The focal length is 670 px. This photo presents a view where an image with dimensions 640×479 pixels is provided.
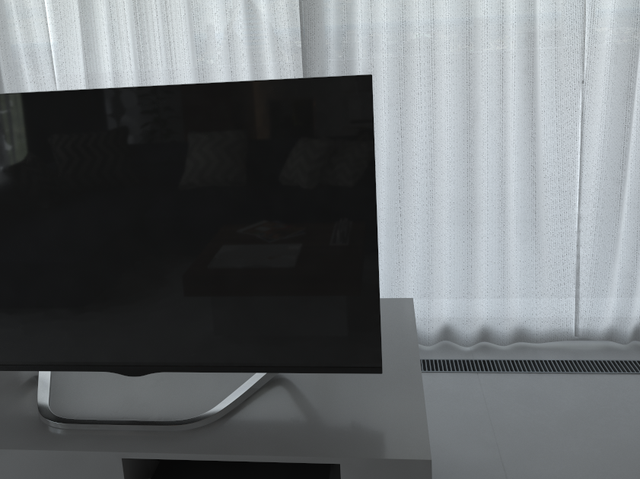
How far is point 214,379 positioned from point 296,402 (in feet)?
0.84

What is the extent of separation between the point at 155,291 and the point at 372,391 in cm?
59

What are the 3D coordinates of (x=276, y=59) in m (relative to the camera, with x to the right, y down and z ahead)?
(-0.18, -0.75, 2.74)

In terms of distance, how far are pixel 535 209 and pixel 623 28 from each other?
774 mm

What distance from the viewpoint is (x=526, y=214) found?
9.23 ft

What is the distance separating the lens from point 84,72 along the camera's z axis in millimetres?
2876

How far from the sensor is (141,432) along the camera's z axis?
5.21ft

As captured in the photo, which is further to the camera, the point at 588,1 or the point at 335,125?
the point at 588,1

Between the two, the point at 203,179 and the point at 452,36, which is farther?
the point at 452,36

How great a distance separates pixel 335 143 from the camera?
1472 millimetres

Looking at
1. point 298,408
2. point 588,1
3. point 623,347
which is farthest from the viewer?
point 623,347

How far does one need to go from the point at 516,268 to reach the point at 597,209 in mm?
408

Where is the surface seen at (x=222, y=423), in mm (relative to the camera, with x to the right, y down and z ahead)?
(-229, 431, 1610)

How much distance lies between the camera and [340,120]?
1456mm

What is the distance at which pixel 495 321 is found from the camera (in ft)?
9.79

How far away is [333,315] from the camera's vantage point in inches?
62.8

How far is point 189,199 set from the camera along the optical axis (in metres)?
1.54

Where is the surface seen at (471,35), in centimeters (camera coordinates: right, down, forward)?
(59, -80, 259)

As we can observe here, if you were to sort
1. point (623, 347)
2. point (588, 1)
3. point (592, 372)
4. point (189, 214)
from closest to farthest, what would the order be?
point (189, 214)
point (588, 1)
point (592, 372)
point (623, 347)

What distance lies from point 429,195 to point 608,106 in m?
0.79

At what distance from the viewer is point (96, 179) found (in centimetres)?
155

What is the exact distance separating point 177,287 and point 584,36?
6.25ft

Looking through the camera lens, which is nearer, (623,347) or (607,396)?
(607,396)
